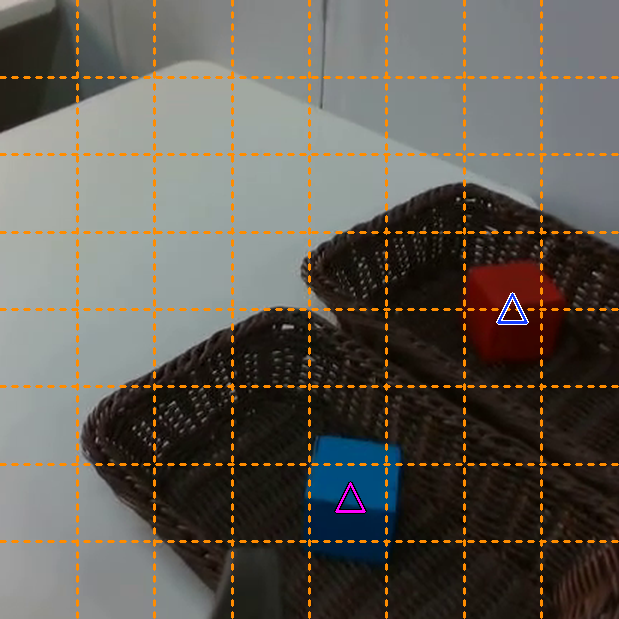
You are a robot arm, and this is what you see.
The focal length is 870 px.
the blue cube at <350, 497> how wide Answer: Roughly 2.0 inches.
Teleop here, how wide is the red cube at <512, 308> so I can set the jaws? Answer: Roughly 2.7 inches.
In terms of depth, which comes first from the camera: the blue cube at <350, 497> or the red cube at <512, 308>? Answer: The blue cube.
